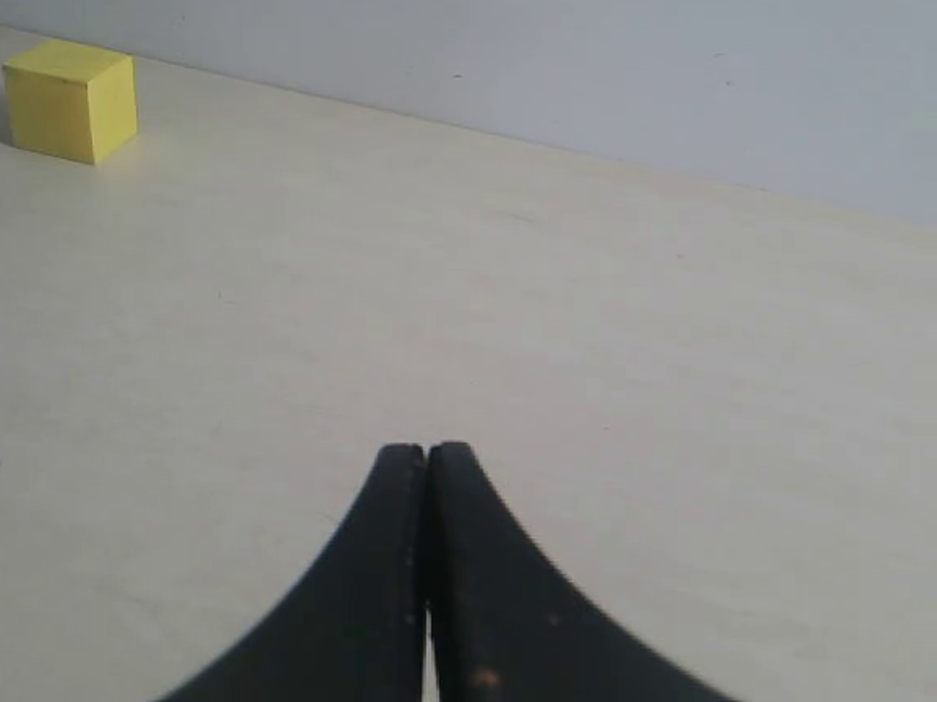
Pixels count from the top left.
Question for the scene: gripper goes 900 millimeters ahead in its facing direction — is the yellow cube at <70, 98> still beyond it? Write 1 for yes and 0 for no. 0
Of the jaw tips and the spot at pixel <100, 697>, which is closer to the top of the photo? The jaw tips are nearer the top of the photo than the spot at pixel <100, 697>.
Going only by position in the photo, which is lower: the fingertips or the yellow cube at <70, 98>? The fingertips are lower in the photo.
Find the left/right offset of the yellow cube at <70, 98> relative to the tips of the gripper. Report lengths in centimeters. It's 20.0 centimeters to the left.
